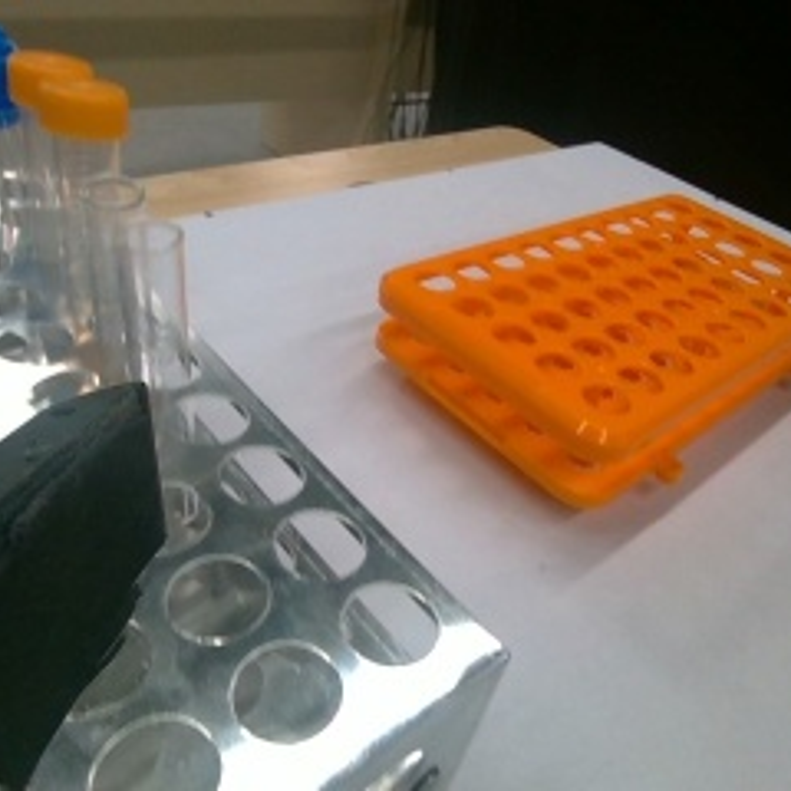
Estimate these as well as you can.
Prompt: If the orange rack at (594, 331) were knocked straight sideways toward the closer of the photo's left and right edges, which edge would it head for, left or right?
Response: right

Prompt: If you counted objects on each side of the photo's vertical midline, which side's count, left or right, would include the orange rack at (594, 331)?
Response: right

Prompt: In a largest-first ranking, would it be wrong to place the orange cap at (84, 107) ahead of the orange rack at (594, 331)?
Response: yes

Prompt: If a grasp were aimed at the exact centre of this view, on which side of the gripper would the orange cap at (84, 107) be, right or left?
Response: left

